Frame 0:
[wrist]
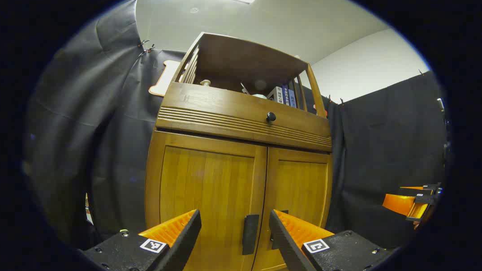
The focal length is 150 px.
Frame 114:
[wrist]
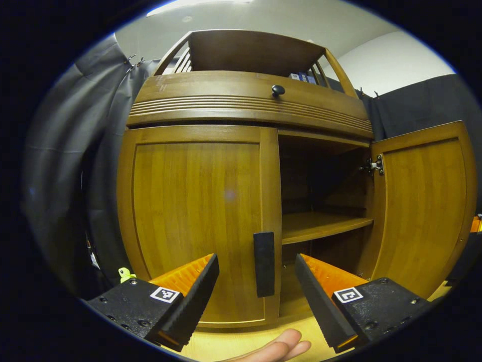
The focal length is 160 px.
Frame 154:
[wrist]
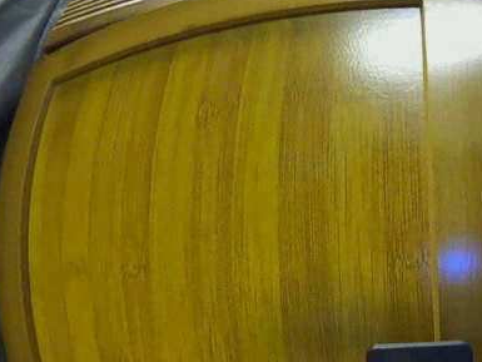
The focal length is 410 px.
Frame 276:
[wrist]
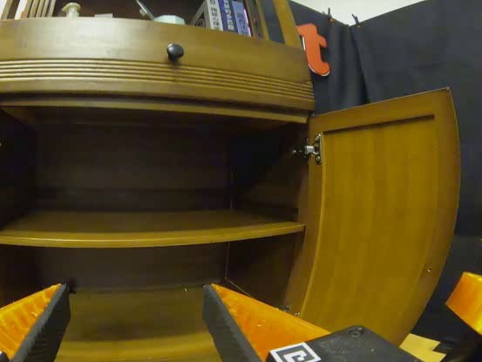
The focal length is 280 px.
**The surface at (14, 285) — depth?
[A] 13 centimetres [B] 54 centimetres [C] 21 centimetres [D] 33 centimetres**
[D]

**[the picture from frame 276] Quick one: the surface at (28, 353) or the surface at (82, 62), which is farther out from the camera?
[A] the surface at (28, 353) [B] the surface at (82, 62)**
[B]

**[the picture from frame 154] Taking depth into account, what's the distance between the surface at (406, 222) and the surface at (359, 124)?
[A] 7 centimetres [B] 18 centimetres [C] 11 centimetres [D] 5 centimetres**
[D]

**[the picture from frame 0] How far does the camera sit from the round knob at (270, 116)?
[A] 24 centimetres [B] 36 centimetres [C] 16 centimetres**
[B]

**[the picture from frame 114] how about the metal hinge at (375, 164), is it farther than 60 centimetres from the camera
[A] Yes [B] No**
[B]

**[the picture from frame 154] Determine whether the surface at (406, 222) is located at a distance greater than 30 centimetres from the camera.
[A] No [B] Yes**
[A]

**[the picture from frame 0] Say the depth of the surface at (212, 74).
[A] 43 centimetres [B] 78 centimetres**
[B]

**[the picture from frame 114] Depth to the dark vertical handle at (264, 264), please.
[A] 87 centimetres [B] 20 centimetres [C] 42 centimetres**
[B]

